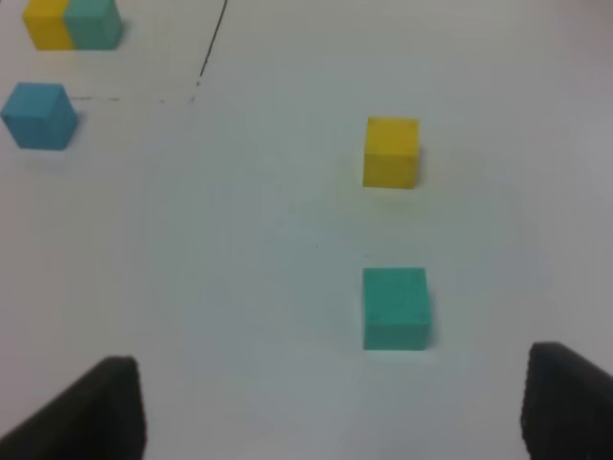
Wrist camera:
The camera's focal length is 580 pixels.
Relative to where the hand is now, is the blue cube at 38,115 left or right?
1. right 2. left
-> 2
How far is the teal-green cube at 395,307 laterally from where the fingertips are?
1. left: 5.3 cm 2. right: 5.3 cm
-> 2
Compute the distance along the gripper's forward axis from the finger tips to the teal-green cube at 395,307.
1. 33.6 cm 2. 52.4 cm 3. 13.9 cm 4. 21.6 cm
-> 4
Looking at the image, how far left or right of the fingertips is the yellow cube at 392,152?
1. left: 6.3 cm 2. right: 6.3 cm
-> 2
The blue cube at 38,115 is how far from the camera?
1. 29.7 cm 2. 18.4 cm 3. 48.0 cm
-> 3
